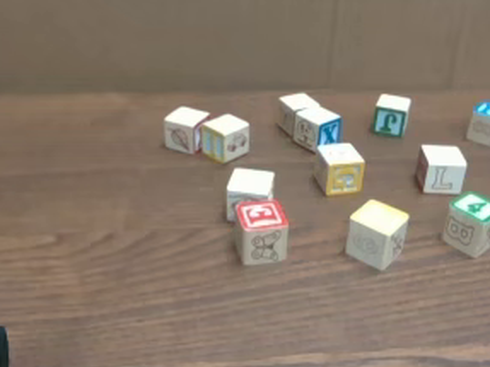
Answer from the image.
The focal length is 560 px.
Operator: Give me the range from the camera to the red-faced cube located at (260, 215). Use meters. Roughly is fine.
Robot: 0.37
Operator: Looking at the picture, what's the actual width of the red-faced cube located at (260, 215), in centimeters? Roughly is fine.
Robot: 3
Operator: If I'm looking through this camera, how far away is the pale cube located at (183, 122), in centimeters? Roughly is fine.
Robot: 49
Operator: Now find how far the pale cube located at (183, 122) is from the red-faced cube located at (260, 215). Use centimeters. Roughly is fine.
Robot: 15
